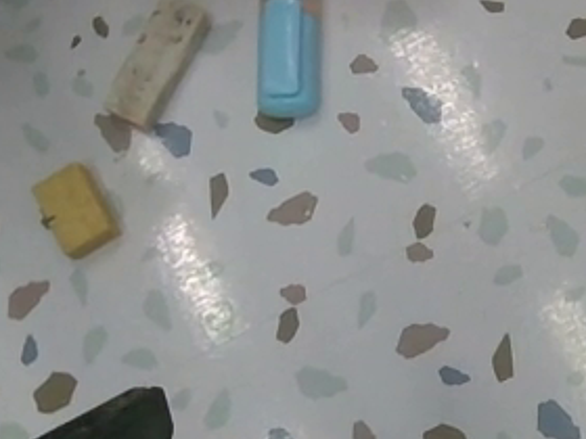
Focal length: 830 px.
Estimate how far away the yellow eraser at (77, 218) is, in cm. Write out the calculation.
True size ≈ 3.4 cm
Endpoints: (54, 175), (95, 250)
Apparent size = √((95 − 54)² + (250 − 175)²) = 85 px
Distance from the camera = focal length × true size ÷ apparent size = 830 × 3.4 ÷ 85 = 33.2 cm
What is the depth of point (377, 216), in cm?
32.5
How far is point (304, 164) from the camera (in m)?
0.331
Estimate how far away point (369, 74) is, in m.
0.333
